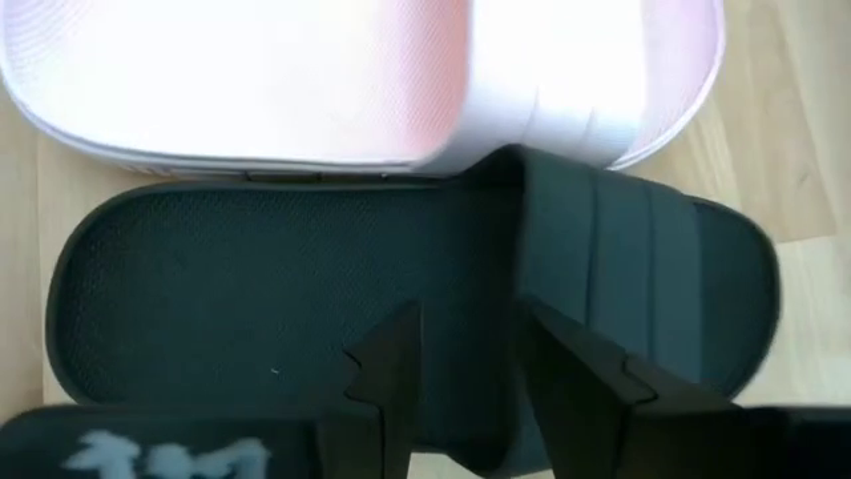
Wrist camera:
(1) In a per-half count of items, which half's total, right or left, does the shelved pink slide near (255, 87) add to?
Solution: Left
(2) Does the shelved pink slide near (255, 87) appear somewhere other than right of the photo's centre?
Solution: Yes
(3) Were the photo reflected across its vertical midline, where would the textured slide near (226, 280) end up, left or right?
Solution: Right
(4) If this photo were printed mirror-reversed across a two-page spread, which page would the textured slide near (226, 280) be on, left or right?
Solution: Right
